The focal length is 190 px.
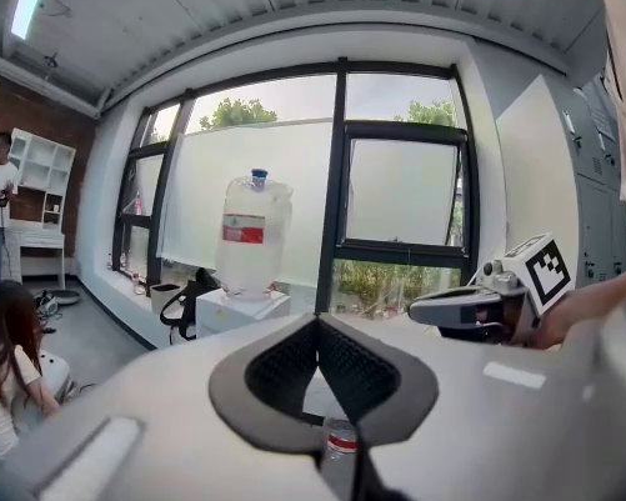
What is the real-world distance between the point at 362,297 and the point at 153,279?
1972mm

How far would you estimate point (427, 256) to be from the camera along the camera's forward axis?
105.3 centimetres

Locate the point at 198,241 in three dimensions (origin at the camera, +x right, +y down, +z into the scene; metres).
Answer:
(-1.004, -0.056, 1.519)

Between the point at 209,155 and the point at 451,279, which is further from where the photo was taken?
the point at 209,155

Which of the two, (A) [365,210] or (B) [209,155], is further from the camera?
(B) [209,155]

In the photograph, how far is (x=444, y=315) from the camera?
6.94 inches

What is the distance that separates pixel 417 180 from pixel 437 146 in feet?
1.056

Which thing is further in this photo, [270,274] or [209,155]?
[209,155]

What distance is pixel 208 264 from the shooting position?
1.502 m

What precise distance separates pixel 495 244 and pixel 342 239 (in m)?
0.898

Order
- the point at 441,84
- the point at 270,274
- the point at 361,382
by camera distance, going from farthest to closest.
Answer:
the point at 441,84, the point at 270,274, the point at 361,382

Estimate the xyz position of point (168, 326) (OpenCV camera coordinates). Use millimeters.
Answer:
(-1058, 587, 1180)

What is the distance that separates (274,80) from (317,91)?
48.4 cm

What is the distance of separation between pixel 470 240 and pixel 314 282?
1.062 meters

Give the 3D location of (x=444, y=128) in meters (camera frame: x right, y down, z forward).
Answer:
(0.912, -0.825, 0.965)

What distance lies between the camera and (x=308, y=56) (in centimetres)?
109.4

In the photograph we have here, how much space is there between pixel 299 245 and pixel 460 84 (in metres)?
1.785

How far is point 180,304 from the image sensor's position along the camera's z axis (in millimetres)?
1424

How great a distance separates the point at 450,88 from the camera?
98.4 cm

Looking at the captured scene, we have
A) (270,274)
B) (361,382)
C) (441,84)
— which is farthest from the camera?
(441,84)

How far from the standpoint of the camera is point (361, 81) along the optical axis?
1145mm

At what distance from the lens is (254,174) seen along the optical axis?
721mm

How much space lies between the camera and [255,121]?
1366 mm
